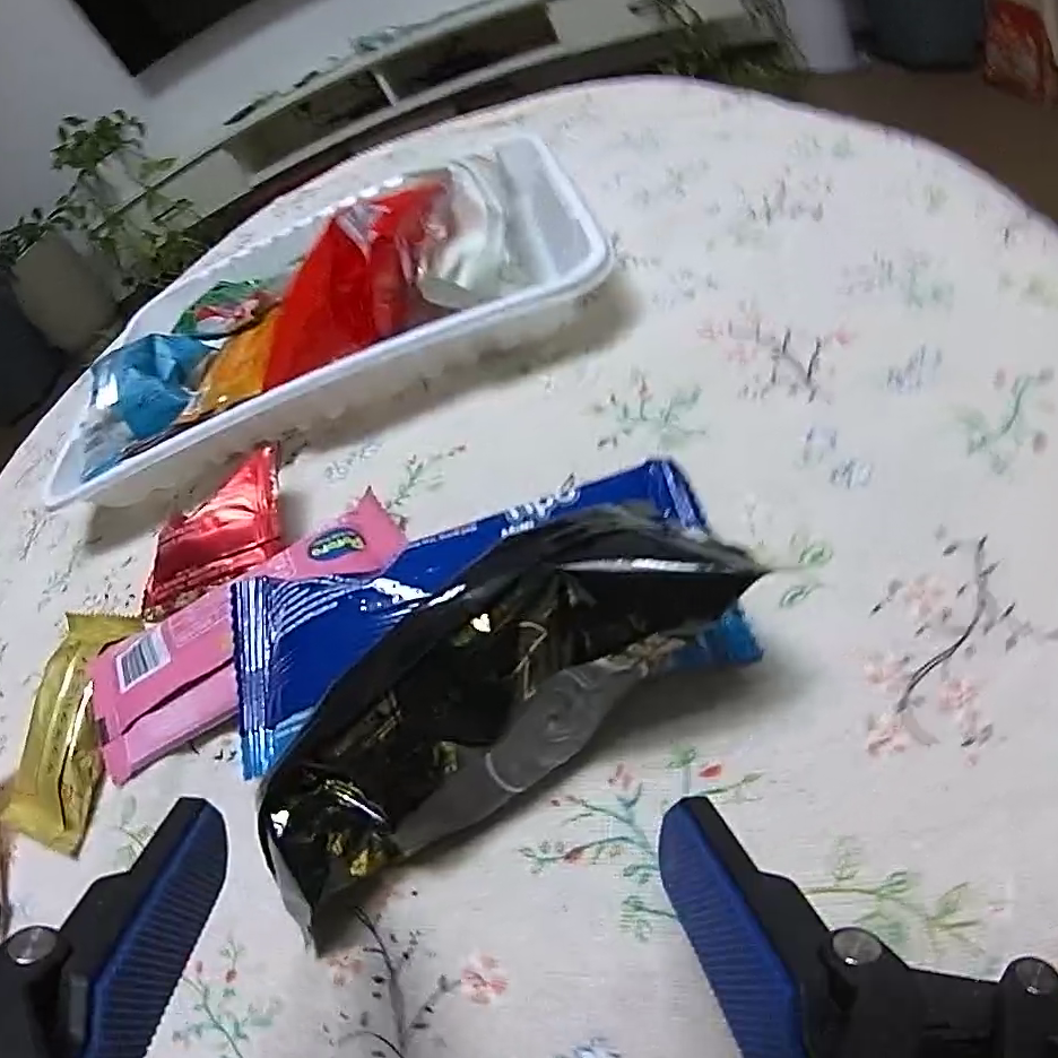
<question>If this photo were rotated a full 360 degrees, would the pink pouch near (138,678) end up to the left or right of the packet near (508,668)?</question>
<answer>left</answer>
<question>A point one quarter of the way from the pink pouch toward the packet near (508,668) lies on which side of the pink pouch, left or right?</question>
<answer>right</answer>
<question>If someone said the pink pouch is nearer the camera than the packet near (508,668), would they be right or wrong?</question>
<answer>wrong</answer>
